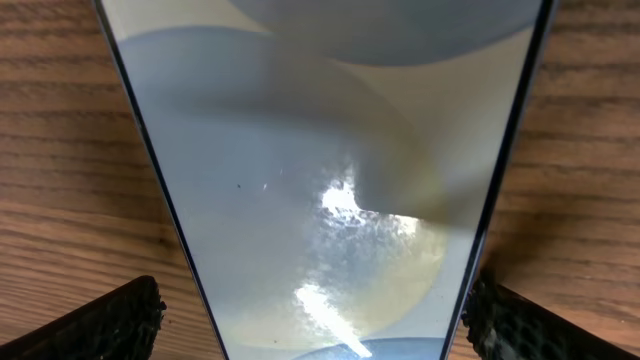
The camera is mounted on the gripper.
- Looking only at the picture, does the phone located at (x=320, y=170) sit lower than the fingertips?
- No.
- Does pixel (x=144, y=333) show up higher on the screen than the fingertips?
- No.
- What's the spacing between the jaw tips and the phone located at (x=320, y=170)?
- The gap is 42 millimeters.
